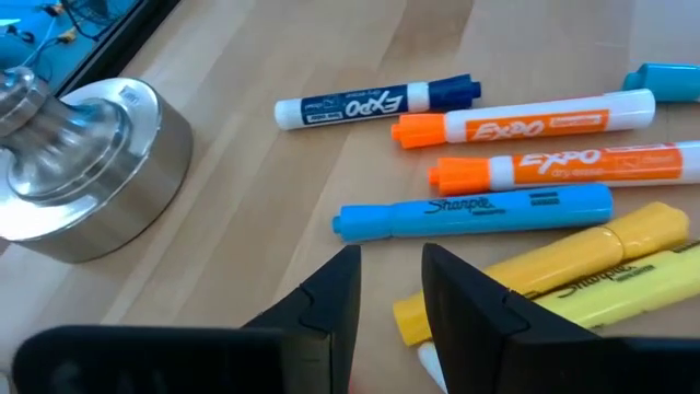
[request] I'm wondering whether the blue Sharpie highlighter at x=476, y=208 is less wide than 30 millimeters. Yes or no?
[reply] Yes.
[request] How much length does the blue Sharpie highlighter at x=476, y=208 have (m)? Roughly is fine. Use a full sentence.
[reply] From one end to the other, the blue Sharpie highlighter at x=476, y=208 is roughly 0.12 meters.
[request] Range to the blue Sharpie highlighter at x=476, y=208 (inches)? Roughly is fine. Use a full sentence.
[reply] The blue Sharpie highlighter at x=476, y=208 is at a depth of 6 inches.
